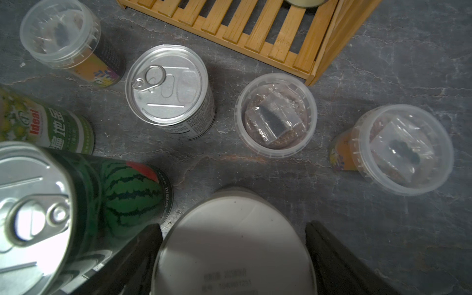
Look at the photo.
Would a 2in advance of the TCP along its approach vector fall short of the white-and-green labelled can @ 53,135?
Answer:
Yes
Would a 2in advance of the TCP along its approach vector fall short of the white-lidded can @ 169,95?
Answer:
Yes
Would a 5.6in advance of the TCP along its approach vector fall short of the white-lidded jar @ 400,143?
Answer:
No
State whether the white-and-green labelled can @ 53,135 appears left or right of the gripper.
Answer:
Left, I think.
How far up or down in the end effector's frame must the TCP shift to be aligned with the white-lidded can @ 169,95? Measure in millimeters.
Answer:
In the gripper's own frame, the vertical correction needed to align with the white-lidded can @ 169,95 is 56mm up.
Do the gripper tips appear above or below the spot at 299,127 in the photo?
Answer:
In the photo, the gripper tips are below the spot at 299,127.
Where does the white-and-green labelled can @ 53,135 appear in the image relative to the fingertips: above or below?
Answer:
In the image, the white-and-green labelled can @ 53,135 is above the fingertips.
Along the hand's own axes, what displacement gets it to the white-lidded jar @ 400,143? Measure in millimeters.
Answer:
Using the gripper's own axes, the move from the fingertips to the white-lidded jar @ 400,143 is 139mm right, 26mm up and 61mm forward.
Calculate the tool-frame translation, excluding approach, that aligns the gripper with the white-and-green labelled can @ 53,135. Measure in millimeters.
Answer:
It's 175mm left and 22mm up in the gripper's frame.
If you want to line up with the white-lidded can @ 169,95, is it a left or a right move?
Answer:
Going by the photo, left.
